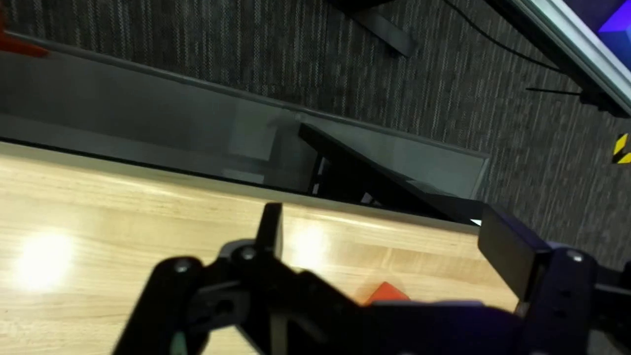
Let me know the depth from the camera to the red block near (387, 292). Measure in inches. about 14.5 in
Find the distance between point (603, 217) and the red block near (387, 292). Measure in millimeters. about 2043 mm
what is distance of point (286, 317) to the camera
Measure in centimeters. about 9.0 cm
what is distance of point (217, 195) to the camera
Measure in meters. about 0.306 m
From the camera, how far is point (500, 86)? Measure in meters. about 1.472 m
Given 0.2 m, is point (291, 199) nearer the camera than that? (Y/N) N
